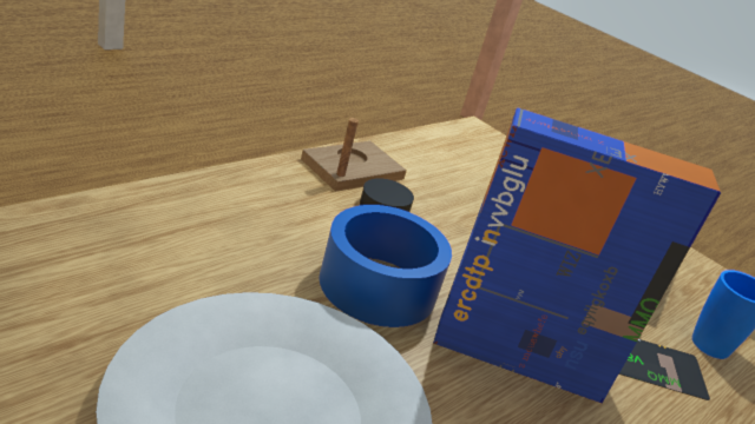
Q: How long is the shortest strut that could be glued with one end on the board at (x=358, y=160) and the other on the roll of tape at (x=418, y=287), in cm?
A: 9.7cm
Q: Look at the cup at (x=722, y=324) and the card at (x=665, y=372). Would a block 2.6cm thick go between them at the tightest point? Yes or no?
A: no
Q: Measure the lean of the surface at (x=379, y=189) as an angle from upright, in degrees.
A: 90°
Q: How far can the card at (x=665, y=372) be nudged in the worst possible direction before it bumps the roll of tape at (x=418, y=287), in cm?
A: 14.0cm
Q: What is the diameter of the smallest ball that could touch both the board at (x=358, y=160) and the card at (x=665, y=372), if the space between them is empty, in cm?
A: 25.4cm
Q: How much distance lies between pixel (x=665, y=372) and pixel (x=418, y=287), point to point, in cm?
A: 22.0cm
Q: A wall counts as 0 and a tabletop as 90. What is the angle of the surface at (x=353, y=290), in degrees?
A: 0°
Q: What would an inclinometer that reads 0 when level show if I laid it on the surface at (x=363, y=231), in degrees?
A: 90°
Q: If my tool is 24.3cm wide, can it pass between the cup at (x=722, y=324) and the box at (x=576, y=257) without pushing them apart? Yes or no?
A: no
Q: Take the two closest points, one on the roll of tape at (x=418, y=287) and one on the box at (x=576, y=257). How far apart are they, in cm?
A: 0.8cm
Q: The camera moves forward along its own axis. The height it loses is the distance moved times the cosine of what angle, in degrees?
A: 59°
